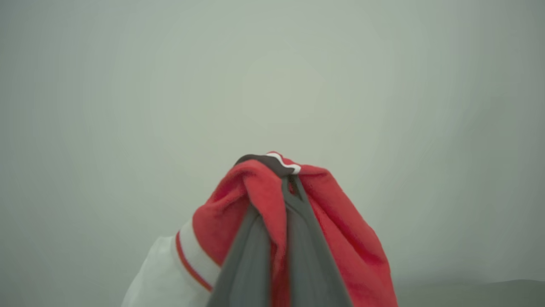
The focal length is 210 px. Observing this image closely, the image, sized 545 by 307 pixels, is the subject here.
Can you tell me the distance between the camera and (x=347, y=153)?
528 mm

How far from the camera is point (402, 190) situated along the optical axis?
56.7cm

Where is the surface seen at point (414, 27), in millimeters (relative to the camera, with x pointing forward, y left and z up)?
(484, -338, 293)

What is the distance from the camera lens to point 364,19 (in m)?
0.470

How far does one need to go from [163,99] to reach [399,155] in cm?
59.8

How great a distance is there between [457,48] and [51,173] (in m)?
1.013

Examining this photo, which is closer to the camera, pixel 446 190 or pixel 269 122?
pixel 269 122

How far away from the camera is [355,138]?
1.718 feet

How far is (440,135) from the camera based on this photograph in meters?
0.545

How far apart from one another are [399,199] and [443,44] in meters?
0.403

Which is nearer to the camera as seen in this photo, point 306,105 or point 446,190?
point 306,105

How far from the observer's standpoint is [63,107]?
1.452 feet

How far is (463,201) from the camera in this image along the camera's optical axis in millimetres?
596

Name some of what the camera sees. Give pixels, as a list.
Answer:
- clothing (340, 230)

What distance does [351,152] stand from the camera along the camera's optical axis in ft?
1.728

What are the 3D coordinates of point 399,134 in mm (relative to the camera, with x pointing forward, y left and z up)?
(535, -326, 44)

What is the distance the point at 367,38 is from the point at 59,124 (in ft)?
2.377

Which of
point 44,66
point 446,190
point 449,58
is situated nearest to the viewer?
point 44,66
